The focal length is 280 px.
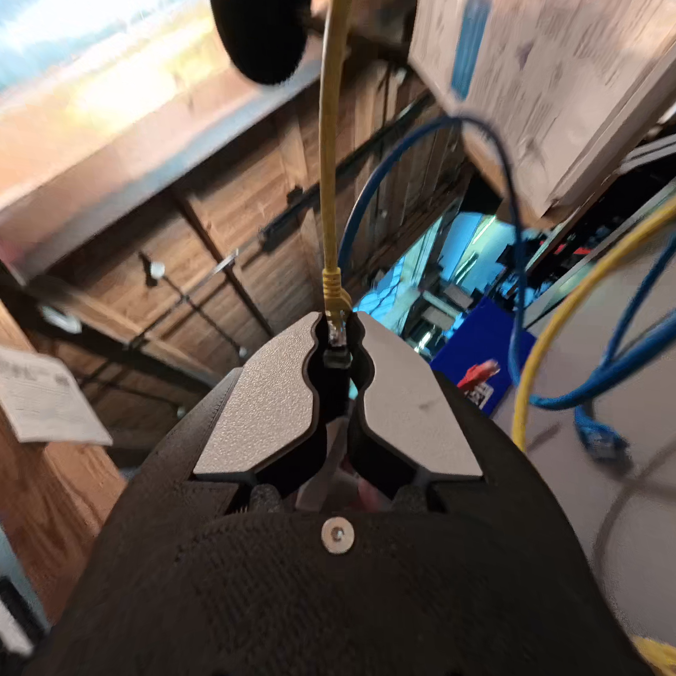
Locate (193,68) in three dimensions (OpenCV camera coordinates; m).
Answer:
(-0.845, -1.573, 1.655)

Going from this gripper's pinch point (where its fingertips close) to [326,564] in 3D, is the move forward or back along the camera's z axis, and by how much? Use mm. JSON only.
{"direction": "back", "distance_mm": 98}

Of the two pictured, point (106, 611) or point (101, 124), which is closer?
point (106, 611)

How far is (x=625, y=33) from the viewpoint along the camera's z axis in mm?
231

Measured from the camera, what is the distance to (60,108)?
1.36 meters

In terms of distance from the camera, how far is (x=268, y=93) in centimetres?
158.5

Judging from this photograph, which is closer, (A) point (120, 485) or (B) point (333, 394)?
(B) point (333, 394)

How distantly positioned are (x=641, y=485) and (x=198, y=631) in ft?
0.58

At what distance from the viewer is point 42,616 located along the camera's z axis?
119.1cm

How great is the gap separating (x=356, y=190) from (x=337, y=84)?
16.903 ft

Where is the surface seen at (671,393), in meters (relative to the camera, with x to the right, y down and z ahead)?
(0.171, 0.028, 0.145)

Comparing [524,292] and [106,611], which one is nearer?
[106,611]

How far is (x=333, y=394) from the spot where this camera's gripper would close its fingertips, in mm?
38

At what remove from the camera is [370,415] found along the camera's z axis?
0.08m

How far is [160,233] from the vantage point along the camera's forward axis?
2.67 meters

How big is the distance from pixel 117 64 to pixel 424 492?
2250 millimetres

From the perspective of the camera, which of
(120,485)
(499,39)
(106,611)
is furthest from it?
(120,485)

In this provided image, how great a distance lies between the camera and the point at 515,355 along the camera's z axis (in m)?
0.21

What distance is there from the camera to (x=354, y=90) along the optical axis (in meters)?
3.38

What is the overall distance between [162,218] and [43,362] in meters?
2.05

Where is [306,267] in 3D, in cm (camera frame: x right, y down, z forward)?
(-55.3, -122.6, 492.6)

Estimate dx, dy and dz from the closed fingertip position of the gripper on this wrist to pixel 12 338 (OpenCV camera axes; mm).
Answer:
(-1148, 11, 856)

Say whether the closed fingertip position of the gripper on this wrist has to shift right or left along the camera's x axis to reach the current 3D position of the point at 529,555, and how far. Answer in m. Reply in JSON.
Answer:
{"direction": "right", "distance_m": 0.034}

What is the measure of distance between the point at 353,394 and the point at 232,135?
1.73m

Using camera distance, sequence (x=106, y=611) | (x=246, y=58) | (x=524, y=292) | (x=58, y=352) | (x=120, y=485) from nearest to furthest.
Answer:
(x=106, y=611)
(x=524, y=292)
(x=120, y=485)
(x=246, y=58)
(x=58, y=352)

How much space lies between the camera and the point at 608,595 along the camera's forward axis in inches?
4.17

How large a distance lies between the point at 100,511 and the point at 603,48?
115.8 cm
